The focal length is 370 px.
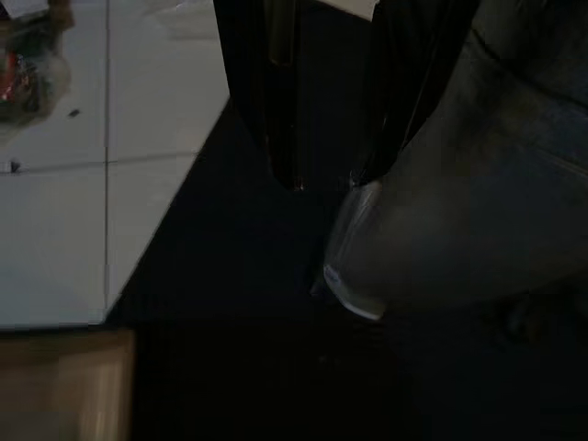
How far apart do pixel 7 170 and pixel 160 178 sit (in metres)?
0.313

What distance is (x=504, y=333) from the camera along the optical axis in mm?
586

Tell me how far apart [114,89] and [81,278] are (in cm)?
38.6

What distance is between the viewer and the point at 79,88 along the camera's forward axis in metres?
0.738

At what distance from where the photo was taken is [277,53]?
0.233 ft

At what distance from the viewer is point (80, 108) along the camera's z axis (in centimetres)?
73.0

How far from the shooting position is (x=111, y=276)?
663mm

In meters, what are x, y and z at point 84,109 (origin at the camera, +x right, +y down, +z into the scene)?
(-0.426, -0.250, 0.730)

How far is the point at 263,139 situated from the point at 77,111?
813 mm

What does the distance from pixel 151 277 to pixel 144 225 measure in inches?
4.06

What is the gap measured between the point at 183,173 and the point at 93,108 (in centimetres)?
24.6

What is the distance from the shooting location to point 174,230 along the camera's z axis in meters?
0.659

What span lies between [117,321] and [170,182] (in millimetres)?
267

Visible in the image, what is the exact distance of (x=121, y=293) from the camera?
0.642 metres

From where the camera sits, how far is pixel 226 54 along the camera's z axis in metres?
0.077

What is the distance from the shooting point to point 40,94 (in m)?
0.729

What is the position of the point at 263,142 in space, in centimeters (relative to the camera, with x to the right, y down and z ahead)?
(-0.8, -2.2, 8.8)

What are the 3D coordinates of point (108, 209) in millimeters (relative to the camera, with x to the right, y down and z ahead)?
(-354, -44, 689)
